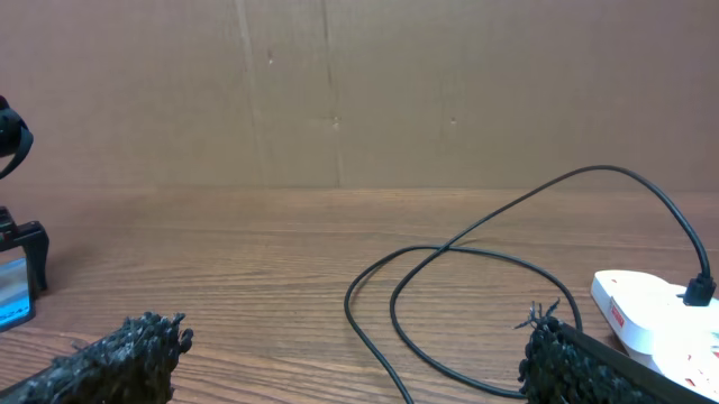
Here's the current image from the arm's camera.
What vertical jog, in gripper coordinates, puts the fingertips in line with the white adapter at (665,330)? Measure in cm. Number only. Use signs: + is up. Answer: -12.0
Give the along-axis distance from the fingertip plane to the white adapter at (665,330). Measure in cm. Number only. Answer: 12.6
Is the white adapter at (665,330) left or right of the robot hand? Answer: right
